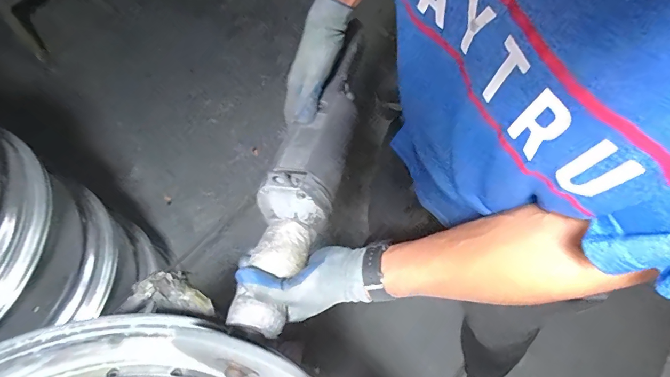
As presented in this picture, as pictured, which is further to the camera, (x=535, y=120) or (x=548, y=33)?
(x=535, y=120)

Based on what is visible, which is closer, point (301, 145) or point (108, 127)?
point (301, 145)

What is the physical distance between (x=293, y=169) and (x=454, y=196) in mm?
193

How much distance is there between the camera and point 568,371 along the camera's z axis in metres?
1.125

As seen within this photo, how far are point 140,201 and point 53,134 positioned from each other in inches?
15.40

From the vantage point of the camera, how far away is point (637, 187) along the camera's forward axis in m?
0.205

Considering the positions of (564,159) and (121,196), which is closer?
(564,159)

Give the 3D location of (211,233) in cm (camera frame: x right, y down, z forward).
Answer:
(-40.7, 14.7, 132.1)

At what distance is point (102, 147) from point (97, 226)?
0.610m

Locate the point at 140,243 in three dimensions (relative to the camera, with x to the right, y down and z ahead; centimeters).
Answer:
(-54.7, 15.5, 112.6)

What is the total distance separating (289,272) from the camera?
1.535ft

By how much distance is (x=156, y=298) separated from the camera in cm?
55.4

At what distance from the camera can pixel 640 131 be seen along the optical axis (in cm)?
18.6

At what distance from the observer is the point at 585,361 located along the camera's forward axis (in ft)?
3.695

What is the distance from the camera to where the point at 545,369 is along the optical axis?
114.3 centimetres

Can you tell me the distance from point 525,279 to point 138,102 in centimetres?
153.1

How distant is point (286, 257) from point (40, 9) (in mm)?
1713

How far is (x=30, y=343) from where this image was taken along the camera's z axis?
1.326 feet

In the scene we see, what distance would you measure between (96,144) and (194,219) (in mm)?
468

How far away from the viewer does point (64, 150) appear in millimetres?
1372

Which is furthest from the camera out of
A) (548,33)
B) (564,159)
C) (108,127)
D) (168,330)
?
(108,127)

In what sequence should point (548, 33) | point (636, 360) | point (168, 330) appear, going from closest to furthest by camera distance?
1. point (548, 33)
2. point (168, 330)
3. point (636, 360)

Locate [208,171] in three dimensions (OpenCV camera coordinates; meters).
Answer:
(-0.447, -0.061, 1.414)
